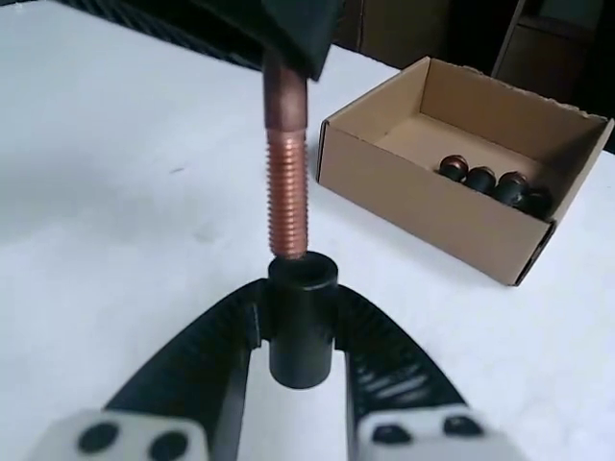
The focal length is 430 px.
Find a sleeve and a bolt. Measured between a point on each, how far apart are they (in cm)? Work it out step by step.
Sleeve: pixel (303, 307), depth ≈ 12.3 cm
Bolt: pixel (287, 191), depth ≈ 10.8 cm
Difference in the image plane ≈ 3.2 cm
Depth difference = 12.3 - 10.8 = 1.5 cm
Straight-line distance = √(difference in the image plane² + depth difference²) = √(3.2² + 1.5²) = 3.5 cm
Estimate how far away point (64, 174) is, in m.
0.31
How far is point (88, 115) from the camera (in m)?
0.37
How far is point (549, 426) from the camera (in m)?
0.20
